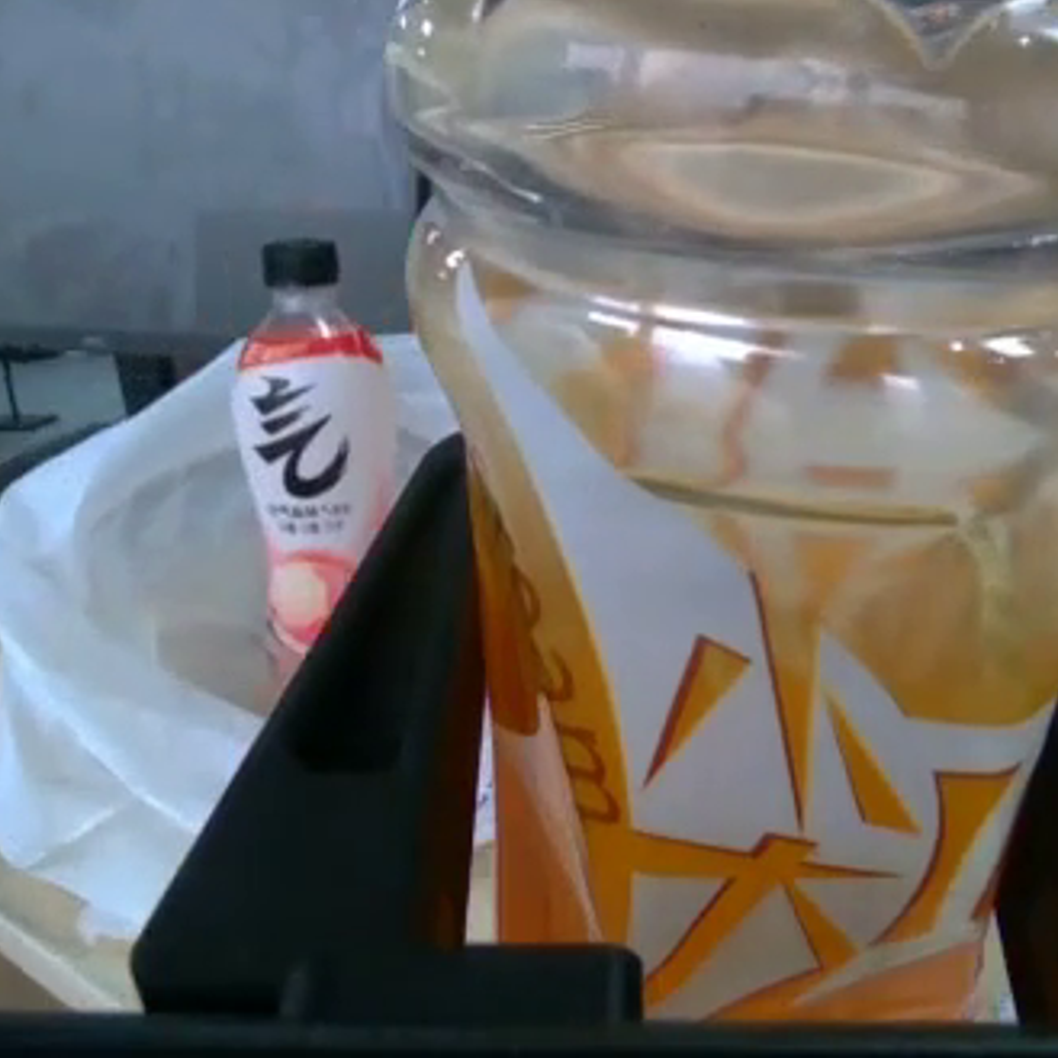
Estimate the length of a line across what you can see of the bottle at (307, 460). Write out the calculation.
Actual size ≈ 6.1 cm
Edge pixels: (245, 470), (394, 448)
Size in pixels = √((394 − 245)² + (470 − 448)²) = 151 px
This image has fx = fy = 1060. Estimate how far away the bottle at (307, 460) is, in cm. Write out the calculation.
Depth = focal length × actual size ÷ size in pixels = 1060 × 6.1 ÷ 151 = 42.8 cm
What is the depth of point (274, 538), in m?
0.448
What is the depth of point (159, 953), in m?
0.065
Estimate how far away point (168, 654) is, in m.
0.495
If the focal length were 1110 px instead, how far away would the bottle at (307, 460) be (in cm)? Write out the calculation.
Depth = focal length × actual size ÷ size in pixels = 1110 × 6.1 ÷ 151 = 44.8 cm
